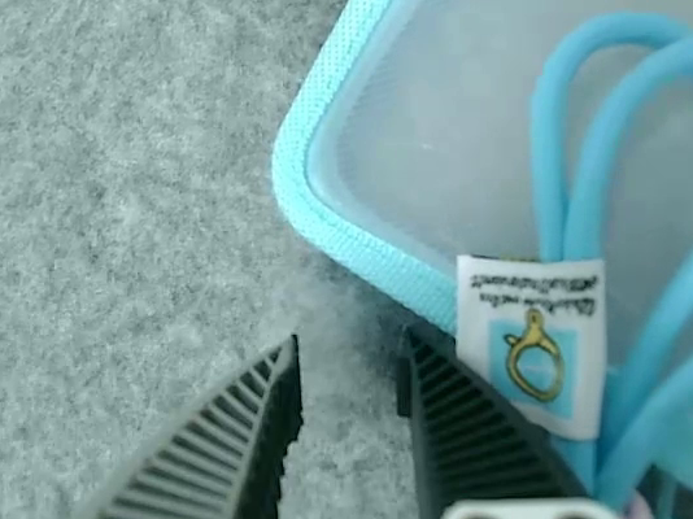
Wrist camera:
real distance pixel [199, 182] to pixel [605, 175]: 4.5 inches.
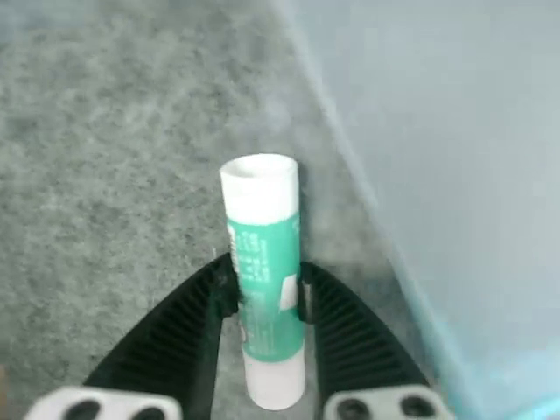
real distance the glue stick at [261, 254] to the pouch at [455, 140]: 2.5 inches.
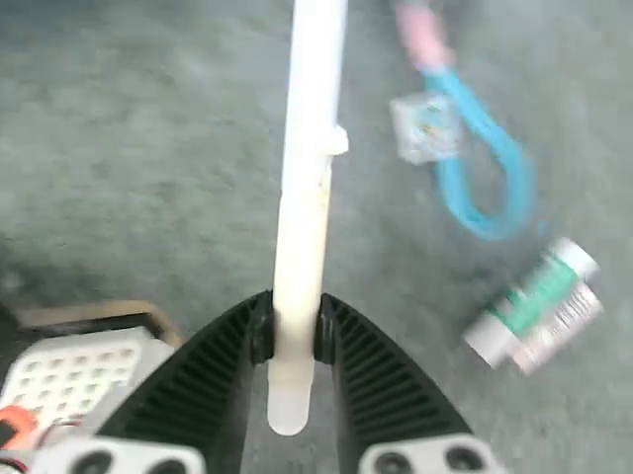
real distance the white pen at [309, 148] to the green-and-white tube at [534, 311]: 7.5 inches.
